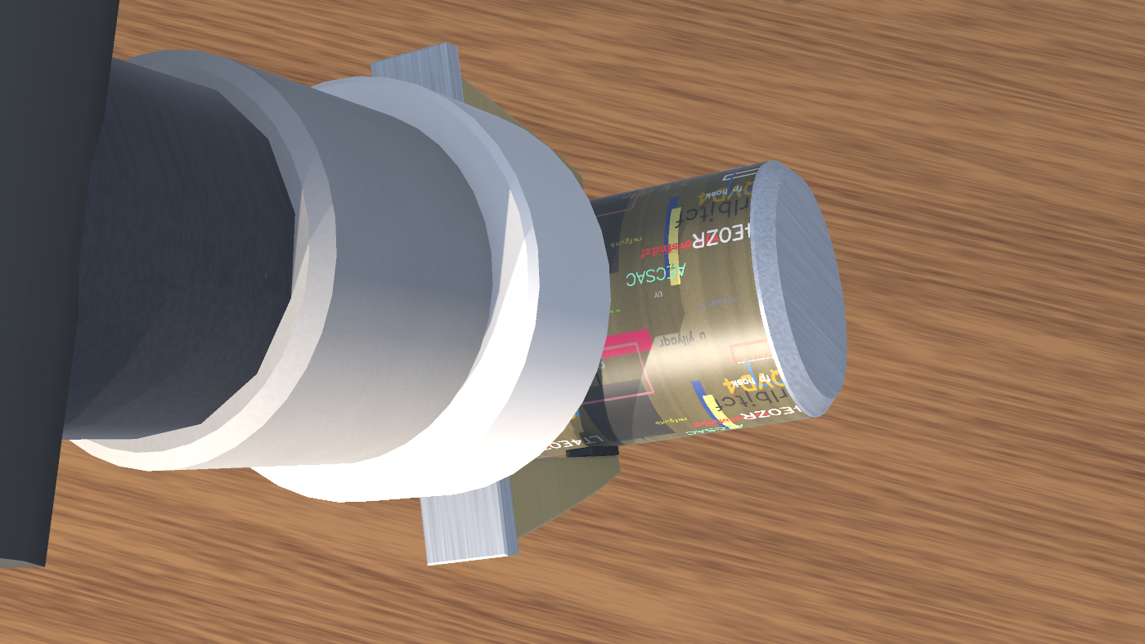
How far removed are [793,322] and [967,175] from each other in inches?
10.03

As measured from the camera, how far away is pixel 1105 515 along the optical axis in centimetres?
56.5

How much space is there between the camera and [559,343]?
11.70 inches

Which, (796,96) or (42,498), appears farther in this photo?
(796,96)

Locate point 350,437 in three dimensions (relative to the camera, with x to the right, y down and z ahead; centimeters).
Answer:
(-3.9, 2.0, 27.0)

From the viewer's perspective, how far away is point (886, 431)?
574mm

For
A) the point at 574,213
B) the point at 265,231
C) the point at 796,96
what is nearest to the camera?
the point at 265,231

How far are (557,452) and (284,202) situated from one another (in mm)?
185

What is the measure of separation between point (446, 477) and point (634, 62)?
341 mm

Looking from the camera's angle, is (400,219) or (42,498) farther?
(400,219)

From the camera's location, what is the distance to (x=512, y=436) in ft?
0.987

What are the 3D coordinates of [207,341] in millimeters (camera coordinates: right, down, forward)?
(-53, 3, 225)

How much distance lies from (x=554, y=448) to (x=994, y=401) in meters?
0.235

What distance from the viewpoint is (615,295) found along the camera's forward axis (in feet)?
1.232

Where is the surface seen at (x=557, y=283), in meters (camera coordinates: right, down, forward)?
(-0.003, -0.007, 0.293)

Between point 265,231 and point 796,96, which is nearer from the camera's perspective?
point 265,231

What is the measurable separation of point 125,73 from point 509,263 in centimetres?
8.8

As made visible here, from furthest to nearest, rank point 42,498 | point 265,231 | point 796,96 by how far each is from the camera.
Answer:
point 796,96, point 265,231, point 42,498

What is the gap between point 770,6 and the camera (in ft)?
2.005

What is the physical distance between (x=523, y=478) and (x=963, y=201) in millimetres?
304

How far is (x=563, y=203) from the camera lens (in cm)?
30.6

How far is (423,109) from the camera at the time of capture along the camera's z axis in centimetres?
29.7

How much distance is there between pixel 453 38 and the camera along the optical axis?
0.612 m
